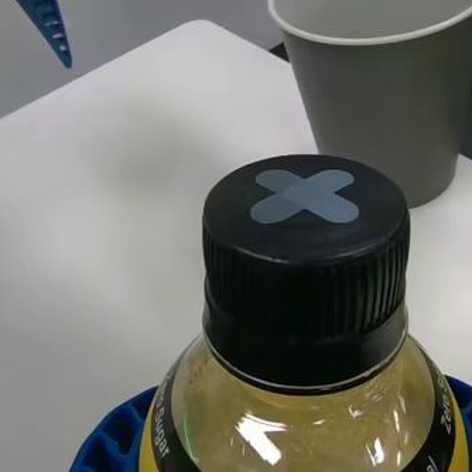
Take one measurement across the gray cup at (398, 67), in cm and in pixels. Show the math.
True span ≈ 17.6 cm
Edges: (285, 44), (469, 82)
Apparent span = √((469 − 285)² + (82 − 44)²) = 188 px
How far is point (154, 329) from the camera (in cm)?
56.5
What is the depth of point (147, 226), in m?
0.673
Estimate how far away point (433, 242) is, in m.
0.585
